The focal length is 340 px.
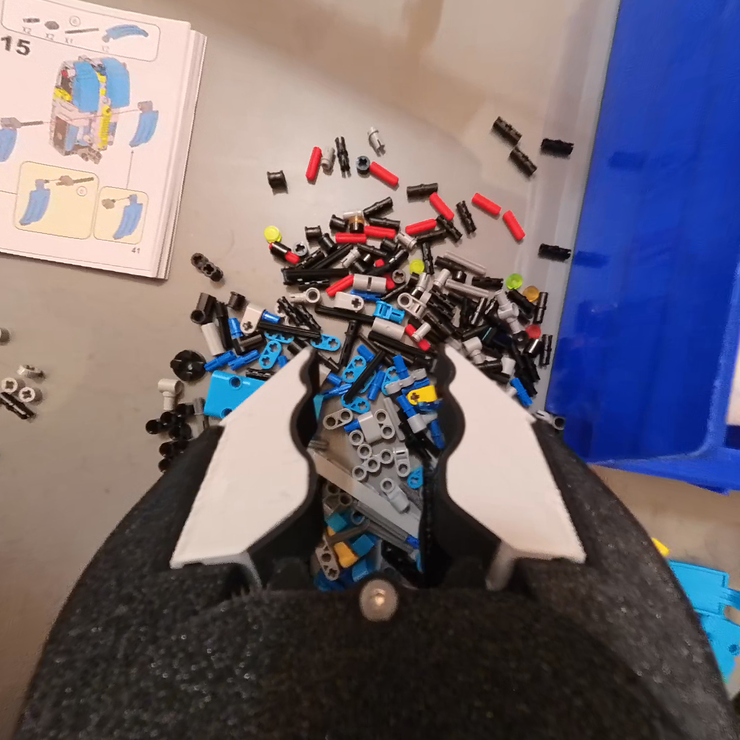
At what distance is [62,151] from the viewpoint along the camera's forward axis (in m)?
0.179

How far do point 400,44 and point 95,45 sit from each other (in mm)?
152

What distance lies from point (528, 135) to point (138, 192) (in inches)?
8.06

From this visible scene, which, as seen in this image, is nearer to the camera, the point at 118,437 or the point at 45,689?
the point at 45,689

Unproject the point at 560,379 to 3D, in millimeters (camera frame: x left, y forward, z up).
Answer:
(-96, 166, -5)

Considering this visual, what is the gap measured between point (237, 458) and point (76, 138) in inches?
7.96

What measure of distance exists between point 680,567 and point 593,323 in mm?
148

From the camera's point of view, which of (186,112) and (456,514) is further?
(186,112)

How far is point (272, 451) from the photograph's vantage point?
0.083 m

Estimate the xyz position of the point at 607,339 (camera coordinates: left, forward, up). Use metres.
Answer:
(-0.094, 0.131, 0.012)

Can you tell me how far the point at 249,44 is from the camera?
0.606ft

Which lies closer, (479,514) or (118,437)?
(479,514)

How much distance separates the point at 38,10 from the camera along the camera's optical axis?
0.179m

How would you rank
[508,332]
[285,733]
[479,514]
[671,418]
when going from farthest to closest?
[508,332] → [671,418] → [479,514] → [285,733]

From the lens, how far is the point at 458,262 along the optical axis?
17.8 cm

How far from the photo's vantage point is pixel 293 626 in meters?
0.048

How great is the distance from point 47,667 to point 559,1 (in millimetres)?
312

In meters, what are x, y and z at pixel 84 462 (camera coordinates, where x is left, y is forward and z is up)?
(0.145, 0.178, -0.048)

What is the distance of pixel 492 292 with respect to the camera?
0.593 ft

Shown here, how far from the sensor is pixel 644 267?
0.384 feet

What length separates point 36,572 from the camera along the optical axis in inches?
6.90

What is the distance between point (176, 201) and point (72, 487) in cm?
15.5

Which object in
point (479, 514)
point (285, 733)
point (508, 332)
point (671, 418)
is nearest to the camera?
point (285, 733)
